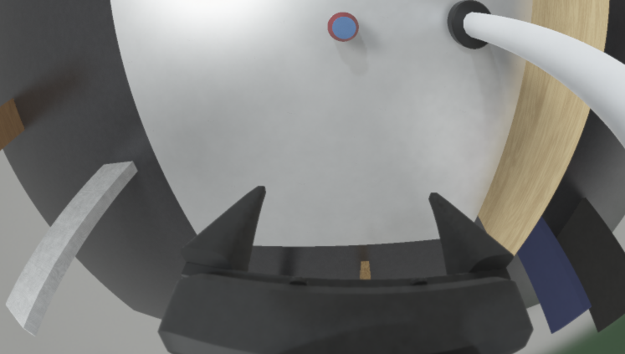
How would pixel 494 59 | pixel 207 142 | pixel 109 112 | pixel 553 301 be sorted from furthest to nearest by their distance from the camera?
pixel 109 112, pixel 553 301, pixel 207 142, pixel 494 59

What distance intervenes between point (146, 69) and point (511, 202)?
944 millimetres

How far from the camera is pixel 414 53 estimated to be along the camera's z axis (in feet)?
1.186

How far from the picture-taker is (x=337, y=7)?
0.327 metres

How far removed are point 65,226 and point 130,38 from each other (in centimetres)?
129.6

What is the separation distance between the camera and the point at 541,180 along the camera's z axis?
0.394 metres

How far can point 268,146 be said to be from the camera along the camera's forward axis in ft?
1.630

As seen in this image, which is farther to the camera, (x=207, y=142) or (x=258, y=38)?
(x=207, y=142)

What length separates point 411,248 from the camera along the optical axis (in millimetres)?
1705

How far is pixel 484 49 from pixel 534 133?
26.2 cm

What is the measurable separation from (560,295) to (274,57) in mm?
1677

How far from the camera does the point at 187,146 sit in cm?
50.8

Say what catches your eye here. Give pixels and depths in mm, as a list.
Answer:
- bottle [343, 27]: 270 mm

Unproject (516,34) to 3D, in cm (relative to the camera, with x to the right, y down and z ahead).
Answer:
(22.1, -15.7, 17.1)

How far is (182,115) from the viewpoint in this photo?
46.2cm

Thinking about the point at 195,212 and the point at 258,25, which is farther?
the point at 195,212

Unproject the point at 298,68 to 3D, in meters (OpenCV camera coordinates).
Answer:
(-0.026, -0.187, 0.397)

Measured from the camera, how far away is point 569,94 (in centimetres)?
27.7
